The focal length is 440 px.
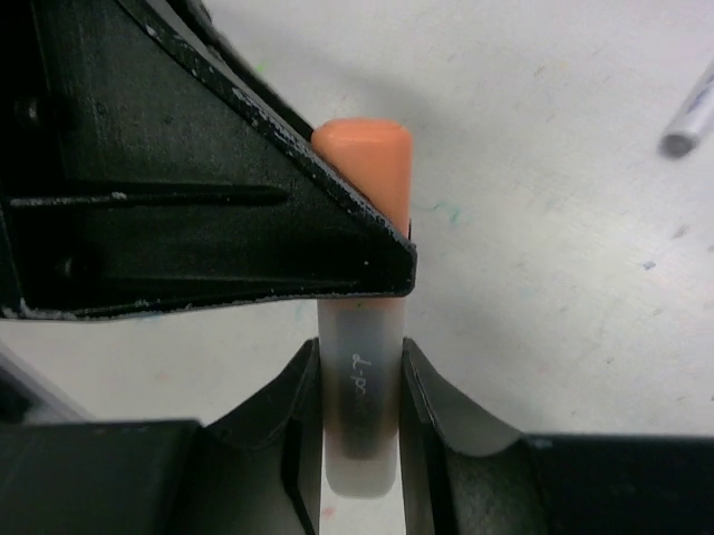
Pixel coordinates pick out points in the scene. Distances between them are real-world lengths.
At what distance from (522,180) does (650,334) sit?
0.095m

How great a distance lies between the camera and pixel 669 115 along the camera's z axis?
202 mm

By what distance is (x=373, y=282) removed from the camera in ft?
0.324

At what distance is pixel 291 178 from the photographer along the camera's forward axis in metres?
0.088

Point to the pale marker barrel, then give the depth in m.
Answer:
(357,334), 0.117 m

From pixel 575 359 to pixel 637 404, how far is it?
3.4 cm

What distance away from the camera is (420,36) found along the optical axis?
231mm

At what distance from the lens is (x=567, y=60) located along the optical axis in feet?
0.698

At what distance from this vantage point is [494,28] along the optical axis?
0.727 ft

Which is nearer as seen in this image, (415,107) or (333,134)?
(333,134)

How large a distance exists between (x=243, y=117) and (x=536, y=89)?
182mm

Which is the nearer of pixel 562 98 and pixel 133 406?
pixel 562 98

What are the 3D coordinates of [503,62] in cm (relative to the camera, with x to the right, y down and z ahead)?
(7.0, -10.7, 22.0)

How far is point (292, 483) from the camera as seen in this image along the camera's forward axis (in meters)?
0.075

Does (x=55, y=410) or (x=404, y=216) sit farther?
(x=55, y=410)

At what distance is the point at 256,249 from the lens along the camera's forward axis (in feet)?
0.303

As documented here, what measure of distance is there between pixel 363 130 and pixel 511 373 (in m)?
0.164

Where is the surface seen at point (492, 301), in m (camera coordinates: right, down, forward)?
(0.064, 0.014, 0.222)
